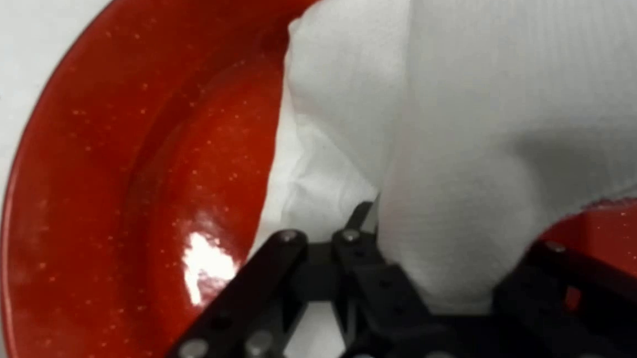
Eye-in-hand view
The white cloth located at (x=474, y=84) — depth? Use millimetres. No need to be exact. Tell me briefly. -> 95 millimeters.
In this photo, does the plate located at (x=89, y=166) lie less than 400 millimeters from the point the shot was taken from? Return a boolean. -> true
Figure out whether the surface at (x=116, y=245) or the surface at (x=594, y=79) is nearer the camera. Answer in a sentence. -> Pretty sure it's the surface at (x=594, y=79).
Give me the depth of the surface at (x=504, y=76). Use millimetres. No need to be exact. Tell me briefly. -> 90 millimeters from the camera.
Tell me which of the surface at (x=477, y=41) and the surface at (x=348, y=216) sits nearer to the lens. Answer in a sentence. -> That's the surface at (x=477, y=41).
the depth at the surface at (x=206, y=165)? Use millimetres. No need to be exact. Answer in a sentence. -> It's roughly 167 millimeters from the lens.
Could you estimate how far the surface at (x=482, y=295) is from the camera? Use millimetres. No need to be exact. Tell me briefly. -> Approximately 105 millimeters.
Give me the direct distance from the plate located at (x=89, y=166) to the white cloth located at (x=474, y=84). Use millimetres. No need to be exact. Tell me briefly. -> approx 133 millimeters
